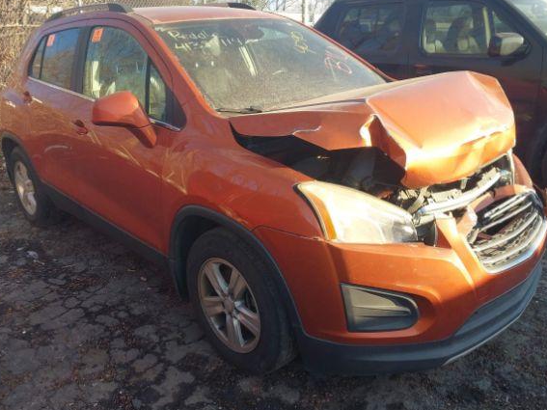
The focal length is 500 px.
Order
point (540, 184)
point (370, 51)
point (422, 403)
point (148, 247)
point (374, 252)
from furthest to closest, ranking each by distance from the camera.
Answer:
point (370, 51) > point (540, 184) > point (148, 247) > point (422, 403) > point (374, 252)

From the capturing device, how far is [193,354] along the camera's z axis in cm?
272

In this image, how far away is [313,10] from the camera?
18066 millimetres

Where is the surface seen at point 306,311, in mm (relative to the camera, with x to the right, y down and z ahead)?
(136, 441, 2101)

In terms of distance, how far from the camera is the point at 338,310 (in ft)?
6.62

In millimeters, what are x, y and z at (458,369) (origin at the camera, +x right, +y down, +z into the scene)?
(921, 816, 2532)

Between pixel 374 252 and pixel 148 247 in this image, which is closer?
pixel 374 252

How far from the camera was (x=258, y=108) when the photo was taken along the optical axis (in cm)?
271

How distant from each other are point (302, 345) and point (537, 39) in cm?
361

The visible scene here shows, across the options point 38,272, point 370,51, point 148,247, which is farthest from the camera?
point 370,51

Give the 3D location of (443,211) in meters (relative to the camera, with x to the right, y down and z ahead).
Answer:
(0.74, 0.03, 2.21)

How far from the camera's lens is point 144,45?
9.56 feet

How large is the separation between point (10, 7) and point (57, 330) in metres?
8.94

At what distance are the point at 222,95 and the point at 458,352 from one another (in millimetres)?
1715

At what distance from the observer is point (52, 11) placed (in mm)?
10451

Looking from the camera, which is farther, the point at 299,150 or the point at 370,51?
the point at 370,51

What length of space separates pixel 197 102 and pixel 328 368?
1447 mm

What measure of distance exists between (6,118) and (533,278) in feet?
14.3

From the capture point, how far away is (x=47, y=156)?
12.9ft

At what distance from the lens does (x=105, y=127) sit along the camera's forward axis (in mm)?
3104

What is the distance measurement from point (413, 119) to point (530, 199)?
0.88 m

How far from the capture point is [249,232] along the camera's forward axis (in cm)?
219
